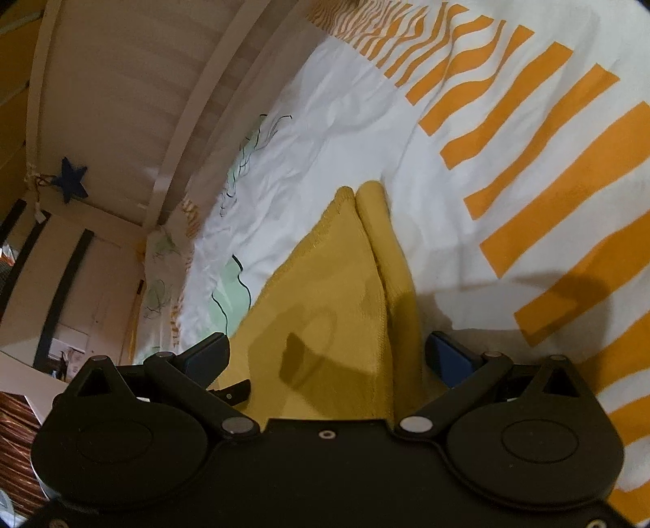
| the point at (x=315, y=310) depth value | 17.9 centimeters |
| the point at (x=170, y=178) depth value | 105.2 centimeters |
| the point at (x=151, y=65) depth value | 72.0 centimeters |
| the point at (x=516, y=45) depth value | 10.4 centimeters |
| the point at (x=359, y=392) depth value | 12.3 centimeters |
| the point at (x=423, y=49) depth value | 18.3 centimeters |
